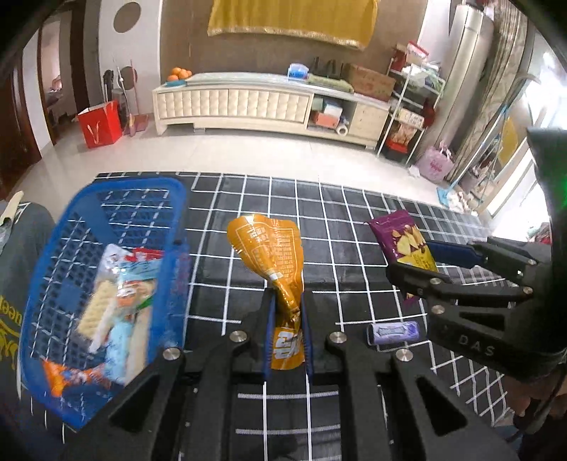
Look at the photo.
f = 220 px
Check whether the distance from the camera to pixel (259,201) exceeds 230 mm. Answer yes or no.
Yes.
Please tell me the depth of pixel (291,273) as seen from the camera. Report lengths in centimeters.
12.3 cm.
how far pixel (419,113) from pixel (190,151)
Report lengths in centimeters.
161.5 cm.
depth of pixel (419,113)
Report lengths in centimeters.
118.5 cm.
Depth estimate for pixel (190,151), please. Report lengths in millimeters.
1185 mm.
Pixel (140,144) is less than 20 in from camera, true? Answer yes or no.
No.
